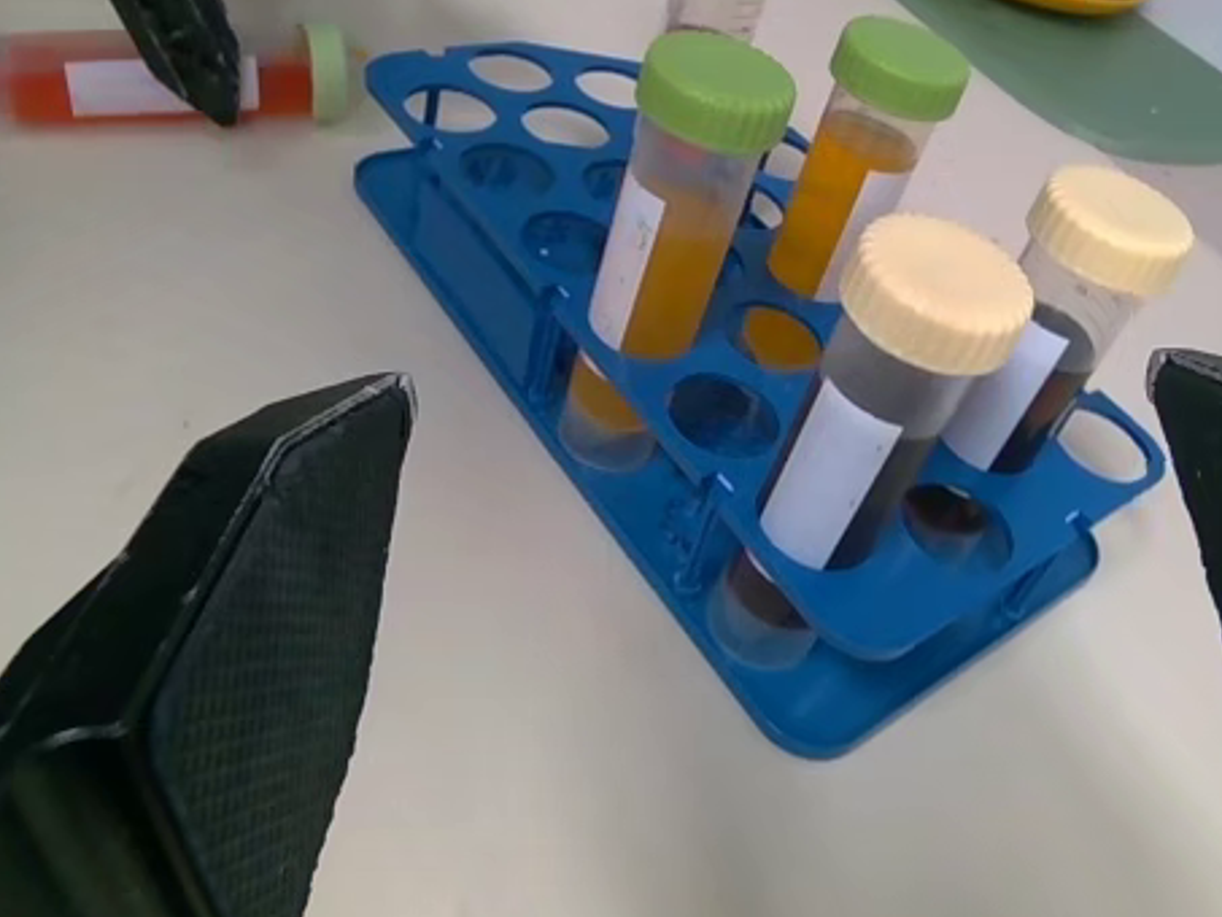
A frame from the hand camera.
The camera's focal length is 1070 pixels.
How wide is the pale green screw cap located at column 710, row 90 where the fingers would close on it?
Somewhere near 0.032 m.

